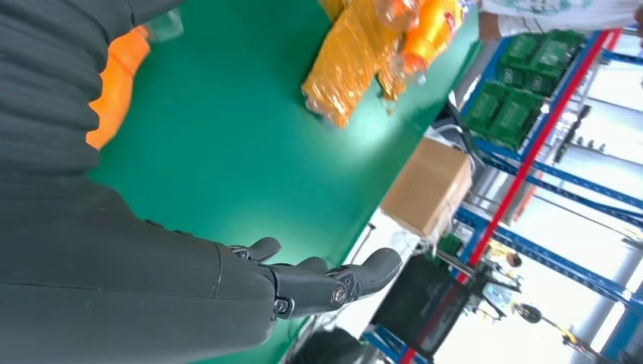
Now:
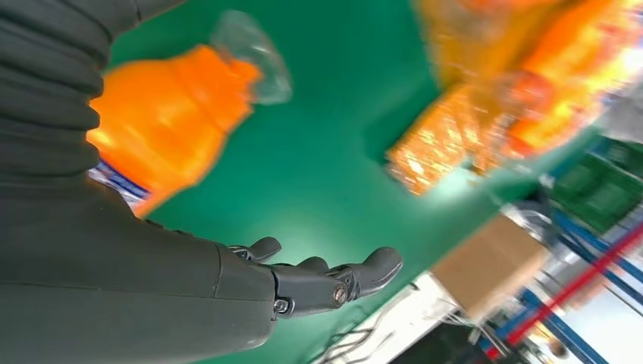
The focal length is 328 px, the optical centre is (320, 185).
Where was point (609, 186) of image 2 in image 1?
[511, 104]
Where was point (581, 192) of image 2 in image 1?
[491, 117]
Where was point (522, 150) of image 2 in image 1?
[418, 64]
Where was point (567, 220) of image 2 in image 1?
[487, 143]
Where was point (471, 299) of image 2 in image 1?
[421, 219]
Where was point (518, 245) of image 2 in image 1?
[446, 160]
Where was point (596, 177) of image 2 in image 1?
[499, 101]
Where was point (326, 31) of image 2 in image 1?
out of view
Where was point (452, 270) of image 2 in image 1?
[399, 200]
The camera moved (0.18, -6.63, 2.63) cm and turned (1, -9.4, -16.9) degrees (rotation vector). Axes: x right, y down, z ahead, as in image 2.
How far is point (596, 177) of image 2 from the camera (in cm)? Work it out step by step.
Match in image 1: (499, 101)
Lens distortion: small
Corrected for the turn = (499, 101) rotated by (-1, 9.4, 16.9) degrees = (594, 168)
Parallax in y = 168 − 177 = -9 px, too small to triangulate
Depth ≈ 203.2 cm
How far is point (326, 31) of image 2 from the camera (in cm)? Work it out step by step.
Match in image 1: out of view, so can't triangulate
Depth ≈ 24.9 cm
